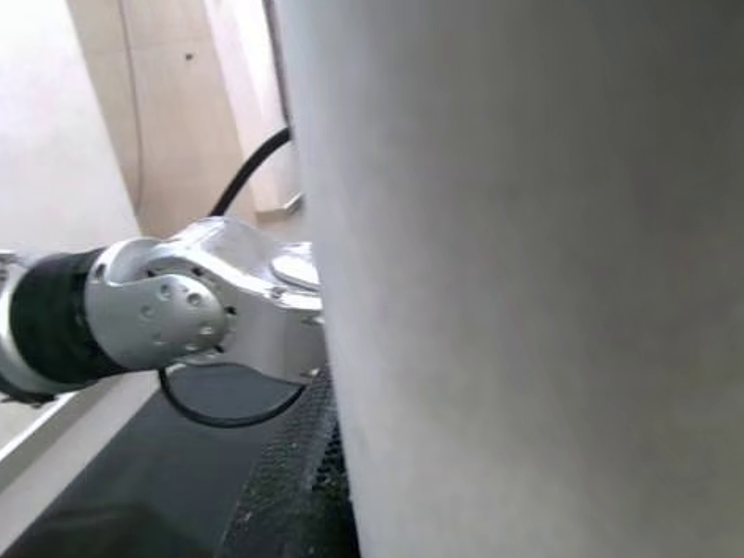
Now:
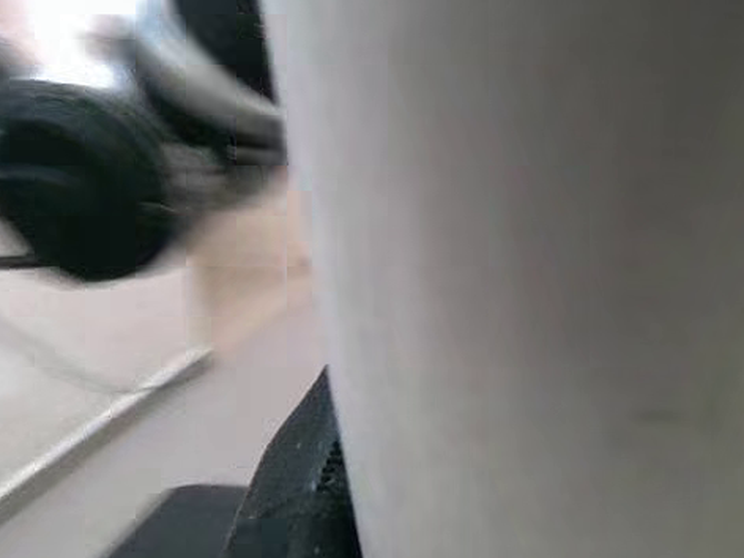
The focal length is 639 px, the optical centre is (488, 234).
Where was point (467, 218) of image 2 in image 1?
out of view
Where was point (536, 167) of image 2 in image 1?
out of view
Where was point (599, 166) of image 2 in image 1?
out of view
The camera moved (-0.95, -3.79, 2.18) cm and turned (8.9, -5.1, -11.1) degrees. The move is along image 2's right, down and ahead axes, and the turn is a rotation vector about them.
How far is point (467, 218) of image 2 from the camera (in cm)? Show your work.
In image 1: out of view, so can't triangulate
Estimated depth ≈ 4.9 cm
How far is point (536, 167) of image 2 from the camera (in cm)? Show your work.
In image 1: out of view, so can't triangulate
Estimated depth ≈ 4.6 cm
